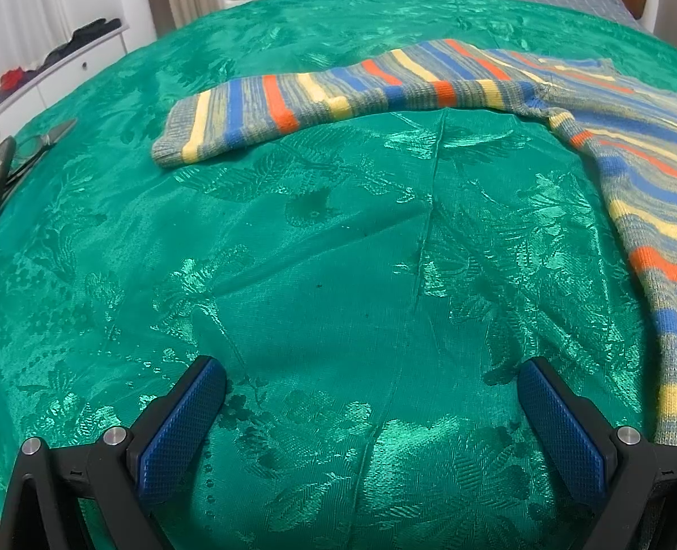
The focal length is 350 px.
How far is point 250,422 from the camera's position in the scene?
84mm

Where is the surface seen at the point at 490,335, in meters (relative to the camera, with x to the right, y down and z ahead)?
(0.043, 0.018, 0.093)

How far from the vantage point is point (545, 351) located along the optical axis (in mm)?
87

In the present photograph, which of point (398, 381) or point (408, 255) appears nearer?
point (398, 381)

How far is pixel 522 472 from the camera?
0.222ft

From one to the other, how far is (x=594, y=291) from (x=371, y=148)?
110 millimetres

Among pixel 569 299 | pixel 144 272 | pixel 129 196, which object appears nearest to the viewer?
pixel 569 299

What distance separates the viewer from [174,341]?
9.9 cm

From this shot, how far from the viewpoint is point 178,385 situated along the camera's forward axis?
0.082m

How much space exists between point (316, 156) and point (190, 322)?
92mm

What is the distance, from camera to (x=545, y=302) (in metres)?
0.096

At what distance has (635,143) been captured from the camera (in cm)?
13.7

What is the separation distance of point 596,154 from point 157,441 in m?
0.198

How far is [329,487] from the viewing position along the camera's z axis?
7.2 centimetres

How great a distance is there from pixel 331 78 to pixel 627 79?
0.994 feet

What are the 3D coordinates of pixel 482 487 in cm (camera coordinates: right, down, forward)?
(3.3, 5.1, 6.7)

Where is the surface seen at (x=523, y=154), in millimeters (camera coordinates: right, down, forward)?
(86, -56, 140)

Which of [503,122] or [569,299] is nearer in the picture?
[569,299]

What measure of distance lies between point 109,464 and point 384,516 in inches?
2.41

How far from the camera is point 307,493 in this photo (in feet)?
0.234

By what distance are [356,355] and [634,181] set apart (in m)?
0.147

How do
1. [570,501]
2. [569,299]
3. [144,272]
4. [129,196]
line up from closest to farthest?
[570,501] → [569,299] → [144,272] → [129,196]

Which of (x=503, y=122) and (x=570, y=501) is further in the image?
(x=503, y=122)
